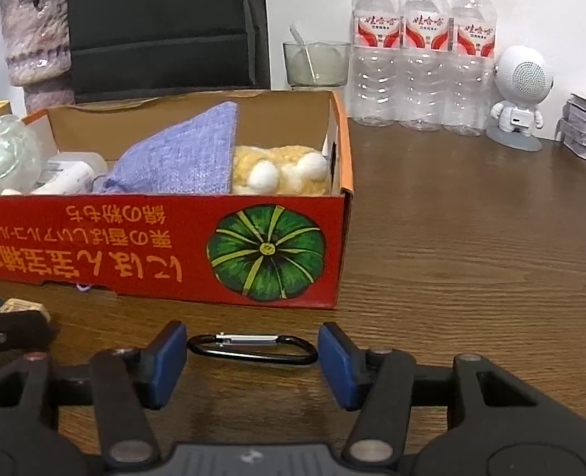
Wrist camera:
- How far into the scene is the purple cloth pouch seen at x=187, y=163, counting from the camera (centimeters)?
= 23.7
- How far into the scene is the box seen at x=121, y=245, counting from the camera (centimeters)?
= 20.8
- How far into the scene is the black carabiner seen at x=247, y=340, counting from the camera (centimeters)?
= 19.5
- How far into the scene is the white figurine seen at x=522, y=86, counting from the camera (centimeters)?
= 43.8
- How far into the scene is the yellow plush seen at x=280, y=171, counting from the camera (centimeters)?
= 25.9
